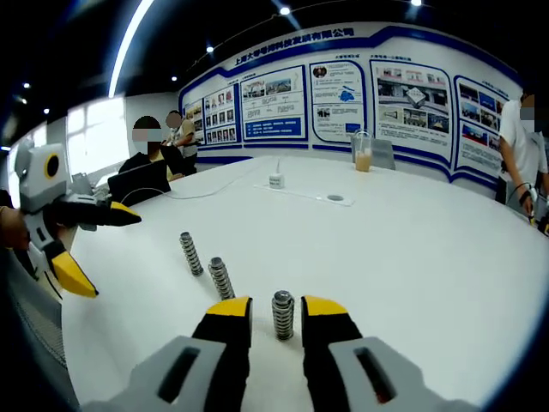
Prompt: What is the depth value of the table at (227,210) in inches?
Response: 15.2

Prompt: Is it more than 100 inches from the camera to point (354,106)? (Y/N)
Response: N

Prompt: Using depth, how far is the table at (227,210) from the cup at (365,154) in inches?
Response: 23.9

